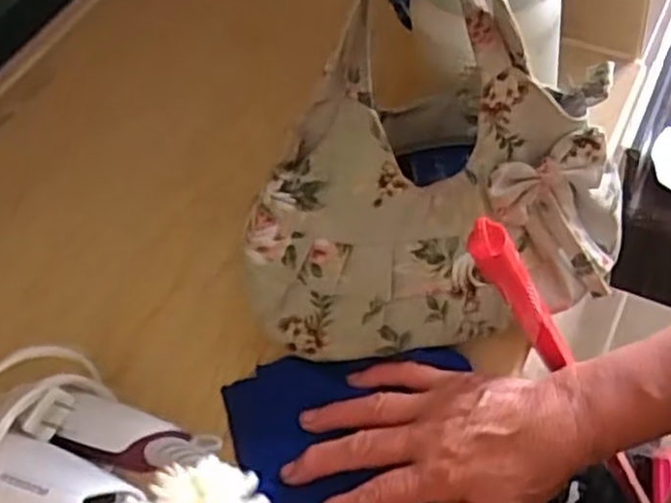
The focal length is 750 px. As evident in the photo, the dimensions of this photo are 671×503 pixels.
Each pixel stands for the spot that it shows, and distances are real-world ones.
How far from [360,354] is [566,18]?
320 mm

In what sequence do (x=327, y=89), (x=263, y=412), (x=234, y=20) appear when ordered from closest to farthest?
(x=327, y=89), (x=263, y=412), (x=234, y=20)

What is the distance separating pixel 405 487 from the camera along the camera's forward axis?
0.427 m

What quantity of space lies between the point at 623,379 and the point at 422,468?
123 mm

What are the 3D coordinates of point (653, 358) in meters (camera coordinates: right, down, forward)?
(0.179, 0.061, 0.404)

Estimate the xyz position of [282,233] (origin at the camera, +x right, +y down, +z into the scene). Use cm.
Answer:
(-3.0, -1.1, 45.2)

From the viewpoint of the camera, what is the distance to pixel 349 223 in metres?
0.448

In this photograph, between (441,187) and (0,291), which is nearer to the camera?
(441,187)

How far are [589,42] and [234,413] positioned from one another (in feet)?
1.318

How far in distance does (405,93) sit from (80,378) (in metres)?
0.346

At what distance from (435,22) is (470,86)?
4.7 centimetres

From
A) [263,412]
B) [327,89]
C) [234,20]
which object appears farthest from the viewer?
[234,20]

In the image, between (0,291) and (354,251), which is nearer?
(354,251)

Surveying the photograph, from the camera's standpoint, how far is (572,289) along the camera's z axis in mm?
470

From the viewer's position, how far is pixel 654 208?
2.342 ft

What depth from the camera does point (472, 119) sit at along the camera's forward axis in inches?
18.80

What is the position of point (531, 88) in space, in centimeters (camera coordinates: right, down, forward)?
(11.3, -9.4, 41.5)

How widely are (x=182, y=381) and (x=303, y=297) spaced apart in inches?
4.25

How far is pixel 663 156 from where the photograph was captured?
28.37 inches

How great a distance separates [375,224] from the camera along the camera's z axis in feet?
1.467

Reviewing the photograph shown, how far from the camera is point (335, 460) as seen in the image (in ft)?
1.472

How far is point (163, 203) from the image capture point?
58.5 cm
